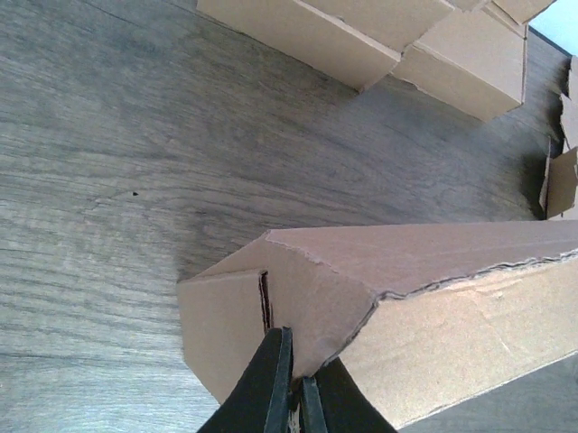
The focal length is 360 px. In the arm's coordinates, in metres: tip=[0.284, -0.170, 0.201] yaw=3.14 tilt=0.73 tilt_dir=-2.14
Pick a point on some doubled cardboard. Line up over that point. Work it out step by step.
Doubled cardboard: at (394, 23)
Going straight down, the gripper lands at: (239, 326)
Gap right in the picture ≈ 0.145 m
Gap up in the picture ≈ 0.225 m
Picture right, in the arm's axes = (cos(yaw), sin(yaw)) = (cos(3.14), sin(3.14)) = (-1.000, 0.002)
Picture up, in the arm's axes = (-sin(yaw), cos(yaw)) = (-0.002, -1.000)
Move = gap right · picture right + gap up · picture up = 0.145 · (-1.000, 0.002) + 0.225 · (-0.002, -1.000) = (-0.145, -0.225) m
New position = tip + move = (0.284, -0.170) + (-0.145, -0.225) = (0.139, -0.395) m
Length of the move = √((-0.145)² + (-0.225)²) = 0.268 m
Lined up to begin with (within 0.02 m)? 0.268 ≥ 0.02, so no
